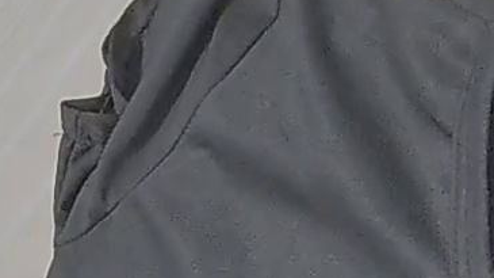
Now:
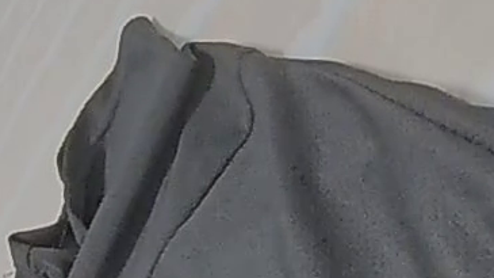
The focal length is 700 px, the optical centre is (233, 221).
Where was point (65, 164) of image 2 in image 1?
[109, 52]
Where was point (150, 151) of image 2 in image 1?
[189, 37]
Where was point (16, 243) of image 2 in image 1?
[67, 108]
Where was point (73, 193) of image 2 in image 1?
[116, 74]
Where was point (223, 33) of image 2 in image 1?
out of view
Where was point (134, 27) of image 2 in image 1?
out of view
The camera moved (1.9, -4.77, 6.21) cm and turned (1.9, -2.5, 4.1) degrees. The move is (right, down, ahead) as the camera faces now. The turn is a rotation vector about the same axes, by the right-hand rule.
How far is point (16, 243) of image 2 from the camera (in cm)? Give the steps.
Same point in image 1: (67, 108)
Lens distortion: small
Corrected for the turn = (67, 108) rotated by (-1.9, 2.5, -4.1) degrees = (93, 144)
Disparity in y = 144 - 243 = -99 px
Pixels from centre = 144 - 221 = -77 px
Depth = (focal length × move down - pixels from centre × move ahead) / disparity = (700 × (-4.77) - (-77) × 6.21) / (-99) = (-3339 - (-478.17)) / (-99) = -2860.83 / (-99) = 28.9 cm
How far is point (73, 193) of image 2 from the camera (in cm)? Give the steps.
Same point in image 1: (116, 74)
Lens distortion: small
Corrected for the turn = (116, 74) rotated by (-1.9, 2.5, -4.1) degrees = (139, 106)
Disparity in y = 106 - 193 = -87 px
Pixels from centre = 106 - 221 = -115 px
Depth = (focal length × move down - pixels from centre × move ahead) / disparity = (700 × (-4.77) - (-115) × 6.21) / (-87) = (-3339 - (-714.15)) / (-87) = -2624.85 / (-87) = 30.2 cm
